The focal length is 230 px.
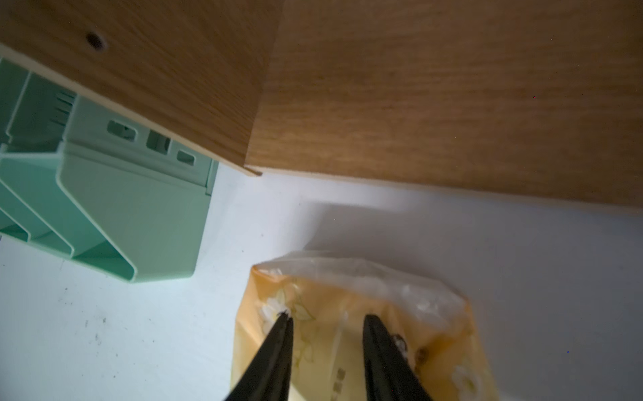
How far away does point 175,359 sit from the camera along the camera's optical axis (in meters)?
0.168

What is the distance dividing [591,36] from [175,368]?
300 mm

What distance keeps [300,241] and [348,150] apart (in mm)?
62

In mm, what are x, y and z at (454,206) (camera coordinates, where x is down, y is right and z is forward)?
(3, 71, 121)

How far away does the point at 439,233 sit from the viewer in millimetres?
121

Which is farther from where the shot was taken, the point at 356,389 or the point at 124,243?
the point at 124,243

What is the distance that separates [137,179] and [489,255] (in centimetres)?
20.6

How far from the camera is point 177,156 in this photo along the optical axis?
171 mm

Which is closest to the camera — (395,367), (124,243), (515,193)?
(395,367)

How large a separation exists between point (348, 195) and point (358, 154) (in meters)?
0.026

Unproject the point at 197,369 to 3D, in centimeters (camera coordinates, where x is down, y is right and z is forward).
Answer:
(11.0, -8.7, 15.9)

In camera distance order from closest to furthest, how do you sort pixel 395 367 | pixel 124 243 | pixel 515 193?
pixel 395 367 < pixel 515 193 < pixel 124 243

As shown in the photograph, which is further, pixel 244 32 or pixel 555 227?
pixel 244 32

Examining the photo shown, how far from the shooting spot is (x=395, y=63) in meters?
0.131

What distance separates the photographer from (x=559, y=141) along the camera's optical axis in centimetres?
9.8

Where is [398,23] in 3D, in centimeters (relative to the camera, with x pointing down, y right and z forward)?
(-10.0, 4.6, 13.5)

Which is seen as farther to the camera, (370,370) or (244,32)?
(244,32)

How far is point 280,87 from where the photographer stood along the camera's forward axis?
0.518 feet

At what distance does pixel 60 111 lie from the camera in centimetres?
16.8

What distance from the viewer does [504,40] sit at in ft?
0.370

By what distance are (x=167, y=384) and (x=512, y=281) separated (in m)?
0.229

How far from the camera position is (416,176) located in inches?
4.58

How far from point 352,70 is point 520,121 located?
91 millimetres
